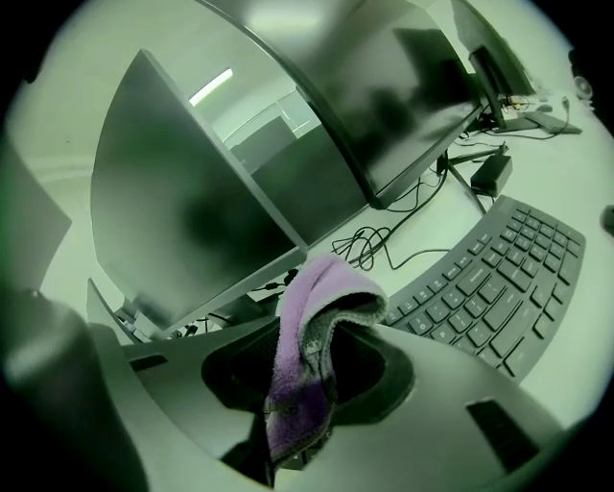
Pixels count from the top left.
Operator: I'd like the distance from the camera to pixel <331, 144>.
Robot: 31.7 centimeters from the camera.
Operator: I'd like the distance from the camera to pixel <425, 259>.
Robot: 17.1 centimeters from the camera.
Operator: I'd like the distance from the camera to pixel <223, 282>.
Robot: 16.3 centimeters from the camera.
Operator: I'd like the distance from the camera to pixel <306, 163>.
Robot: 33.7 centimeters from the camera.
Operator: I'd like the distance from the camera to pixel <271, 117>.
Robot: 204.0 centimeters from the camera.
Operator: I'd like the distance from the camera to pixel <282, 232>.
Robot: 13.0 centimeters from the camera.
